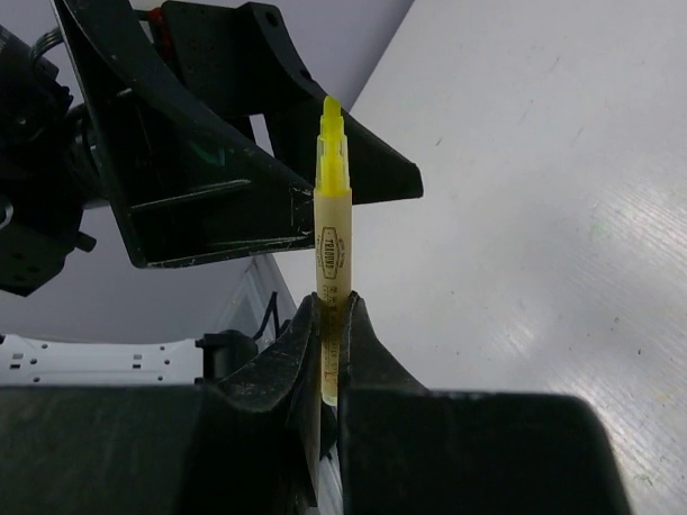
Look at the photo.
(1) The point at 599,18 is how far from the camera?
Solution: 381 millimeters
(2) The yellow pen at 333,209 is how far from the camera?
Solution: 121 millimeters
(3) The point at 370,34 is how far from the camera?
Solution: 653 millimeters
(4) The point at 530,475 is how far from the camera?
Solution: 31 millimeters
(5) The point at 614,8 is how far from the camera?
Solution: 373 millimeters
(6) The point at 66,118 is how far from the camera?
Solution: 217 millimeters
